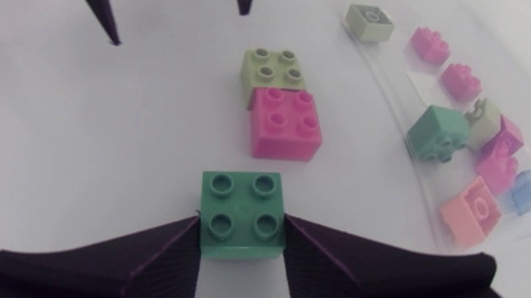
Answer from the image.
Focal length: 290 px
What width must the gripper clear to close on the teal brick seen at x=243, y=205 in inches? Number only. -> 1.2
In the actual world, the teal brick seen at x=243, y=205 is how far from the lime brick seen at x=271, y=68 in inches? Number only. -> 3.3
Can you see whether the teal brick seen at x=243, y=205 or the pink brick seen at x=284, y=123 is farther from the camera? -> pink brick
